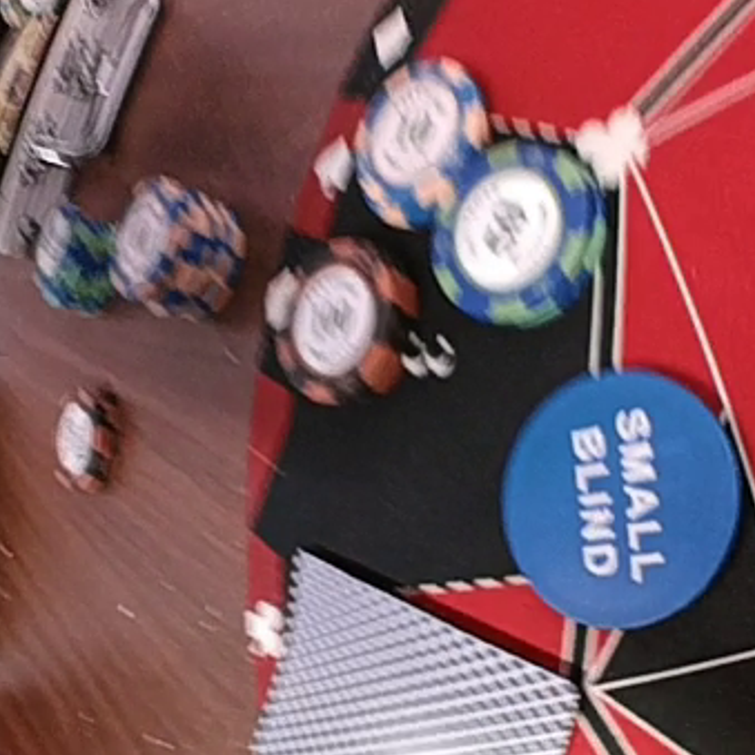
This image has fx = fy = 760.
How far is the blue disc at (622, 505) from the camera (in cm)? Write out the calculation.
Real span ~ 4.7 cm
Endpoints: (622, 375), (622, 629)
Apparent span = 629 - 375 = 254 px
Depth = focal length * real span / apparent span = 760 * 4.7 / 254 = 14.1 cm
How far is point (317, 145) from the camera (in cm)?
20.9
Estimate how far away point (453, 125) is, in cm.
16.6
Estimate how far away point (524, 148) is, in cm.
15.3
